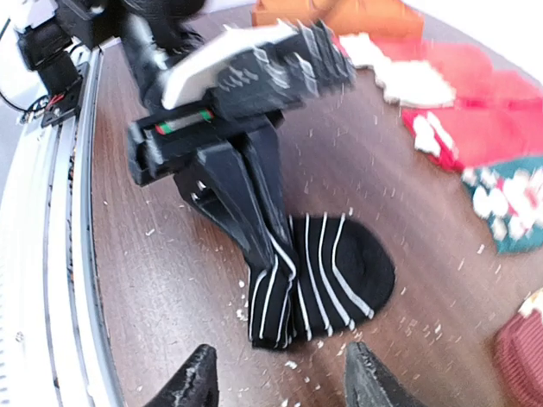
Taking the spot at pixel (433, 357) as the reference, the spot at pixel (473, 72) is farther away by eighteen centimetres.
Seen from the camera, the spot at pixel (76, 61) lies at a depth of forty-eight centimetres.
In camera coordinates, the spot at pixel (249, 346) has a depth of sixteen centimetres.
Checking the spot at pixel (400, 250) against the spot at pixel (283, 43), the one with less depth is the spot at pixel (283, 43).
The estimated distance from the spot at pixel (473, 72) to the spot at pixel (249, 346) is forty-four centimetres.
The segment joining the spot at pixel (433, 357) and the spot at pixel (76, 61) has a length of seventy-three centimetres.
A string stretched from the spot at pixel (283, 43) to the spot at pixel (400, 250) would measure sixteen centimetres.
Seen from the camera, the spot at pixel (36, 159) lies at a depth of twenty-nine centimetres.
